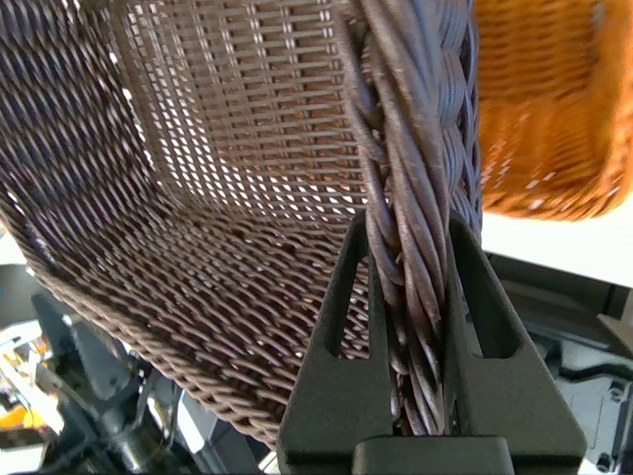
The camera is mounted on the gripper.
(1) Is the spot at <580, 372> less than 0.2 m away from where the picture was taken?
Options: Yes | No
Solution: No
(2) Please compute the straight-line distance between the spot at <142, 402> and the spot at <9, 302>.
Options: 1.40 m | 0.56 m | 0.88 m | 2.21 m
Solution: 0.88 m
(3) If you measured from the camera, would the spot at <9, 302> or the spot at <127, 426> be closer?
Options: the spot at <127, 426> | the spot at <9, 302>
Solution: the spot at <127, 426>
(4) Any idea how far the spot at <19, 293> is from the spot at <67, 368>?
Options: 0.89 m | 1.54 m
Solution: 0.89 m
